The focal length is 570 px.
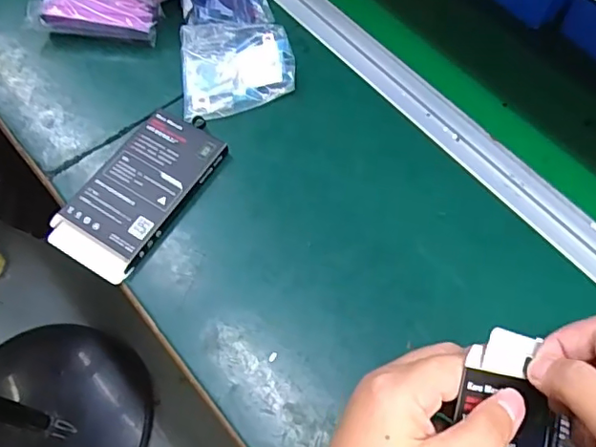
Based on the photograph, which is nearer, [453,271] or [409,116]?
[453,271]

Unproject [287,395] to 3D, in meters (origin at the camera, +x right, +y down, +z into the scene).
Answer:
(-0.007, 0.127, 0.420)

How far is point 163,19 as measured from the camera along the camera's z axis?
1.870ft

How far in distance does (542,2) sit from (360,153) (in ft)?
0.815

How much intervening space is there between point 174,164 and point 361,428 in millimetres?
309

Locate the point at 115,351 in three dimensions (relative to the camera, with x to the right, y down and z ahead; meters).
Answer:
(-0.366, 0.255, 1.139)

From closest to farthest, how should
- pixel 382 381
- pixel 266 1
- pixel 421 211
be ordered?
pixel 382 381 < pixel 421 211 < pixel 266 1

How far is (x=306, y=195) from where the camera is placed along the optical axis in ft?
1.621

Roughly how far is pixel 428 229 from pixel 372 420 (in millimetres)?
262

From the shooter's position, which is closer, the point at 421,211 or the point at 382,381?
the point at 382,381

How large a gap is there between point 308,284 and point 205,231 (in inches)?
3.78

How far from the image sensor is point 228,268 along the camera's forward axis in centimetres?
46.0

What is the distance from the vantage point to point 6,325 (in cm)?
126.6

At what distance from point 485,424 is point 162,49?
1.526 feet

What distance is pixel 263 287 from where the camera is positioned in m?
0.455

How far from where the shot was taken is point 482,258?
47.1 cm

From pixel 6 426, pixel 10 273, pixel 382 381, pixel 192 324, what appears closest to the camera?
pixel 382 381

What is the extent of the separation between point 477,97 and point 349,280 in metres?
0.228

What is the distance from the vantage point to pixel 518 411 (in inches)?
10.46

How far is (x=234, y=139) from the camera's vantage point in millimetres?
514

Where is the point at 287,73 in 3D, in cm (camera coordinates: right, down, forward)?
(-0.9, -14.0, 53.0)

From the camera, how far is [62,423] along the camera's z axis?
41.81 inches

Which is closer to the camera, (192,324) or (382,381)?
(382,381)
